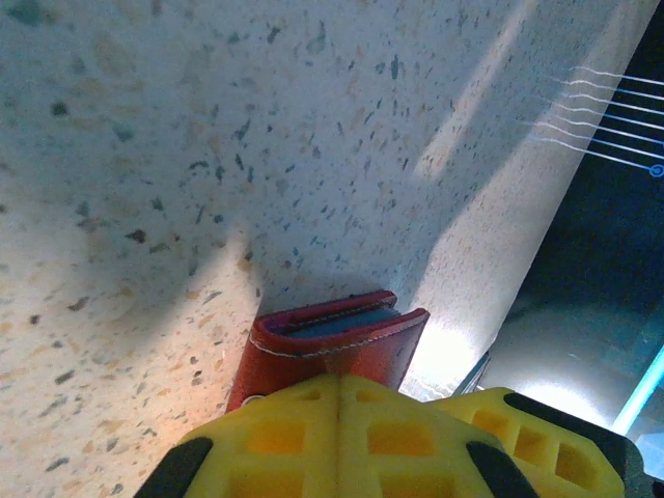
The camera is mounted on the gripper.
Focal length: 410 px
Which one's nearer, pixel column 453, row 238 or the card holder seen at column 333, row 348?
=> the card holder seen at column 333, row 348
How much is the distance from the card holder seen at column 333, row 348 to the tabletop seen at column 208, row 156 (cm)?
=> approx. 5.0 centimeters
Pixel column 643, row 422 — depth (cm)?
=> approx. 59.1 centimeters
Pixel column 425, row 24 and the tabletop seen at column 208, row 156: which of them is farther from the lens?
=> pixel column 425, row 24
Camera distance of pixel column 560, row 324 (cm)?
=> approx. 64.1 centimeters
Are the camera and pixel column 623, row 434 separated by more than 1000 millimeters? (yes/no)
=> no
